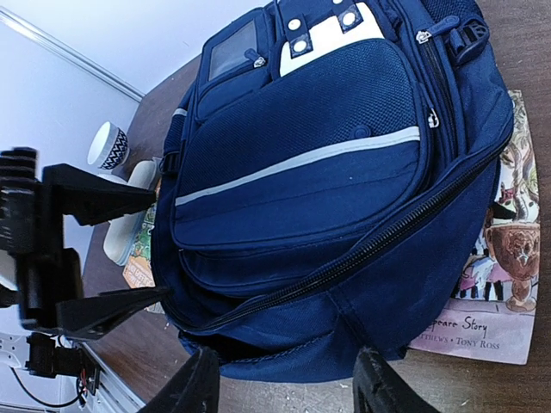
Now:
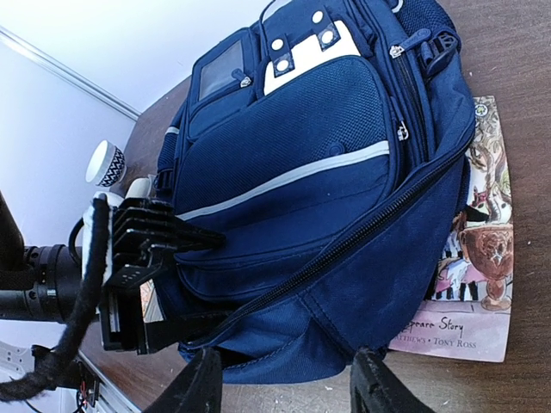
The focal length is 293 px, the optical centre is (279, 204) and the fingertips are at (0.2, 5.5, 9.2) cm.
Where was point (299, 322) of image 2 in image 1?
[325, 319]
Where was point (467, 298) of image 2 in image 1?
[492, 298]
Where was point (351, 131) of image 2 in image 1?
[379, 114]
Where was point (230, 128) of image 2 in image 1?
[243, 109]
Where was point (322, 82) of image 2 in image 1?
[345, 64]
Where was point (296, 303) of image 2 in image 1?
[324, 299]
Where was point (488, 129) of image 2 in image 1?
[516, 124]
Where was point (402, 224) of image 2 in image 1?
[442, 219]
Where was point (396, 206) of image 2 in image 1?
[438, 200]
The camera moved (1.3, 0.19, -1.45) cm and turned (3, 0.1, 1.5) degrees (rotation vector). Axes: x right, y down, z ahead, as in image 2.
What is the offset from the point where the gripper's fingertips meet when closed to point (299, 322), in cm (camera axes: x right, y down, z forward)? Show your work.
Match in image 1: (325, 319)
Lens distortion: small
Corrected for the turn = (325, 319) rotated by (-3, -0.1, -1.5) degrees = (329, 336)
Shift in x = 329 - 299 = 30 px
Pixels from centre = 329 - 279 = 50 px
Depth = (focal length * move right - pixels from centre * move ahead) / shift = (293 * 1.3 - 50 * (-1.45)) / 30 = (380.9 - (-72.5)) / 30 = 453.4 / 30 = 15.1 cm
Right of the camera ~ 1.1 cm
Down from the camera ~ 6.4 cm
From the fingertips = (right, down, depth) - fingertips = (1.1, 6.4, 15.1) - (0.2, 5.5, 9.2) = (0.9, 0.9, 5.9) cm
If I closed now, would that point be between the fingertips? no
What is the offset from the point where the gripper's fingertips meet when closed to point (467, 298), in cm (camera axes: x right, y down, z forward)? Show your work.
Match in image 1: (492, 298)
Lens distortion: too large to triangulate
Depth by eye ~ 15.0 cm
Right of the camera ~ 11.7 cm
Down from the camera ~ 5.9 cm
From the fingertips = (right, down, depth) - fingertips = (11.7, 5.9, 15.0) - (0.2, 5.5, 9.2) = (11.5, 0.4, 5.8) cm
If I closed now, would that point be between the fingertips? no
